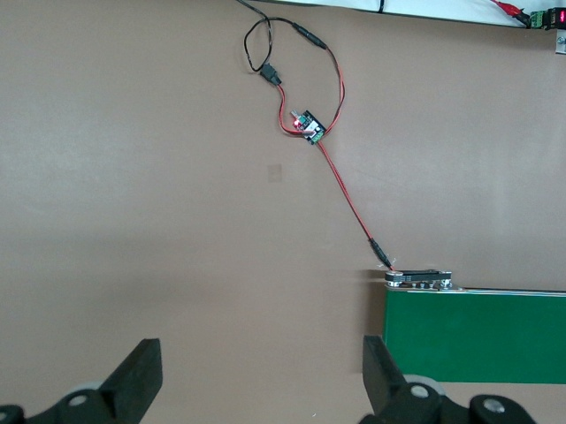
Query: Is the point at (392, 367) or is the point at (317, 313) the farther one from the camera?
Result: The point at (317, 313)
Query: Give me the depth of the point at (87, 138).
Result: 22.0 inches
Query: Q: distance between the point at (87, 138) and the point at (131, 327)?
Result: 12.8 inches
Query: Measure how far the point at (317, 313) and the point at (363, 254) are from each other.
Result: 5.1 inches
